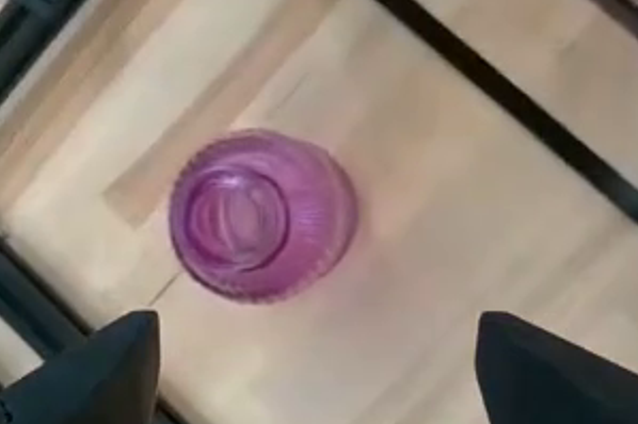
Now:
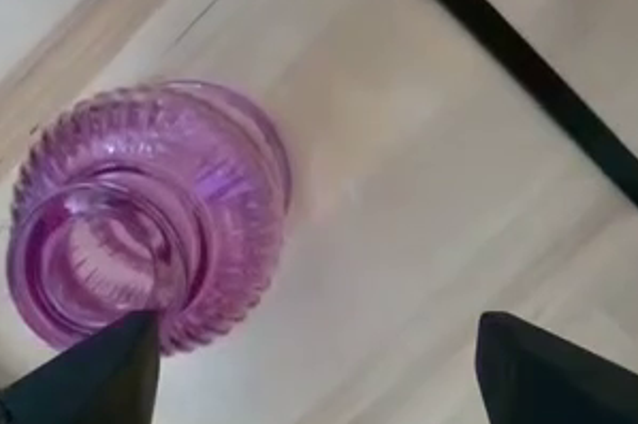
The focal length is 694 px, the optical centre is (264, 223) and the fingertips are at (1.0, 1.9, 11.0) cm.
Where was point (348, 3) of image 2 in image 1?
[398, 80]
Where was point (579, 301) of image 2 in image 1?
[597, 303]
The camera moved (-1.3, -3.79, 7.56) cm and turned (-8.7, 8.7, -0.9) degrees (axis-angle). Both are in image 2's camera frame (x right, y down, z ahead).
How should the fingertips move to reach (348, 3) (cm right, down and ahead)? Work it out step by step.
Match in image 1: (398, 80)
Lens distortion: small
Without the rotation = (398, 80) rotated by (8.7, -8.7, 0.9) degrees = (297, -29)
Parallax in x = 297 − 348 = -51 px
Pixels from centre = 297 − 264 = 33 px
Depth = (focal length × move right − pixels from centre × move ahead) / parallax = (694 × (-1.3) − 33 × 7.56) / (-51) = (-902.2 − 249.48) / (-51) = -1151.68 / (-51) = 22.6 cm
Right of the camera = (x − centre x) × depth / focal length = (348 − 264) × 22.6 / 694 = 2.7 cm
Down from the camera = (y − centre y) × depth / focal length = (3 − 223) × 22.6 / 694 = -7.2 cm
From the fingertips = (right, down, depth) − fingertips = (2.7, -7.2, 22.6) − (1.0, 1.9, 11.0) = (1.7, -9.1, 11.6) cm
Is that point where the fingertips would close? no
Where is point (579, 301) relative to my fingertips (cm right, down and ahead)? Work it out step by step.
Match in image 1: (597, 303)
Lens distortion: small
Without the rotation = (597, 303) rotated by (8.7, -8.7, 0.9) degrees = (473, 200)
Parallax in x = 473 − 579 = -106 px
Pixels from centre = 473 − 264 = 209 px
Depth = (focal length × move right − pixels from centre × move ahead) / parallax = (694 × (-1.3) − 209 × 7.56) / (-106) = (-902.2 − 1580.04) / (-106) = -2482.24 / (-106) = 23.4 cm
Right of the camera = (x − centre x) × depth / focal length = (579 − 264) × 23.4 / 694 = 10.6 cm
Down from the camera = (y − centre y) × depth / focal length = (301 − 223) × 23.4 / 694 = 2.6 cm
From the fingertips = (right, down, depth) − fingertips = (10.6, 2.6, 23.4) − (1.0, 1.9, 11.0) = (9.6, 0.7, 12.4) cm
Is that point where the fingertips would close? no
